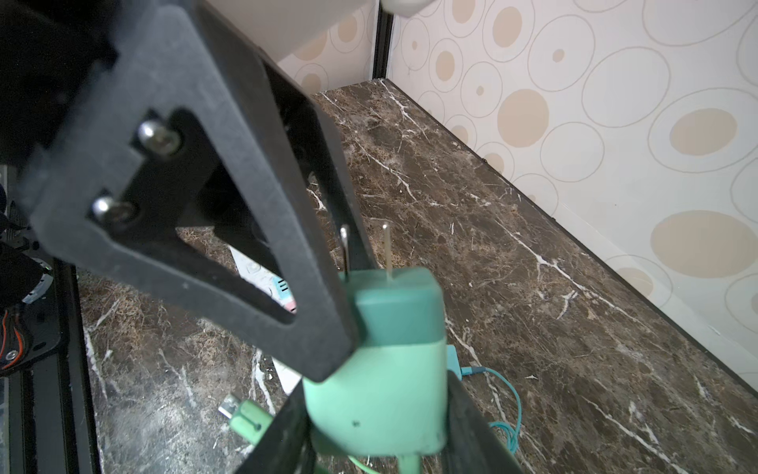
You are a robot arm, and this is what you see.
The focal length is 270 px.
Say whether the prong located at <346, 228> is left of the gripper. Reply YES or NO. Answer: YES
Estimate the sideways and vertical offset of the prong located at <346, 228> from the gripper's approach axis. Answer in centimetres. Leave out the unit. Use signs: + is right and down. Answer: -1.3, -4.6
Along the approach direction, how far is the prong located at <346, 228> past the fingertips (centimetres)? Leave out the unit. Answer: 2.7
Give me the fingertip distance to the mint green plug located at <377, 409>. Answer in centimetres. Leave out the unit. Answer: 2.2
